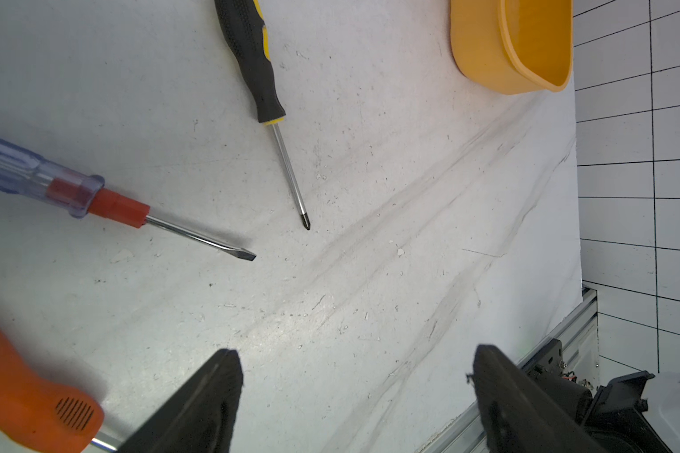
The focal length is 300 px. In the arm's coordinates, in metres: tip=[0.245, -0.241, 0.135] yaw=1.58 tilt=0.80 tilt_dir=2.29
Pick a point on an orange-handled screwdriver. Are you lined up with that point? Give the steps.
Orange-handled screwdriver: pixel (37, 406)
Where the gripper would land if it went straight down: (231, 278)
Error right in the image ≈ -0.083 m
Error up in the image ≈ -0.033 m
Image right, in the arm's axes = (cos(yaw), sin(yaw)) = (cos(1.58), sin(1.58)) = (-0.009, 1.000)
Image up, in the arm's axes = (-sin(yaw), cos(yaw)) = (-1.000, -0.009)
Move = error right × image right + error up × image up = -0.083 × (-0.009, 1.000) + (-0.033) × (-1.000, -0.009) = (0.034, -0.083) m
Target = tip + move = (0.245, -0.241) + (0.034, -0.083) = (0.279, -0.324) m
Length of the move = √(0.034² + (-0.083)²) = 0.090 m
Lined up (within 0.02 m)? 0.090 ≥ 0.02, so no
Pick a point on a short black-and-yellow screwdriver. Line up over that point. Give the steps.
Short black-and-yellow screwdriver: pixel (237, 7)
Where the gripper would land if it went straight down: (231, 278)
Error right in the image ≈ -0.004 m
Error up in the image ≈ 0.147 m
Image right, in the arm's axes = (cos(yaw), sin(yaw)) = (cos(1.58), sin(1.58)) = (-0.009, 1.000)
Image up, in the arm's axes = (-sin(yaw), cos(yaw)) = (-1.000, -0.009)
Move = error right × image right + error up × image up = -0.004 × (-0.009, 1.000) + 0.147 × (-1.000, -0.009) = (-0.147, -0.005) m
Target = tip + move = (0.245, -0.241) + (-0.147, -0.005) = (0.098, -0.246) m
Length of the move = √((-0.147)² + (-0.005)²) = 0.147 m
Lined up before the move (within 0.02 m)? 0.147 ≥ 0.02, so no
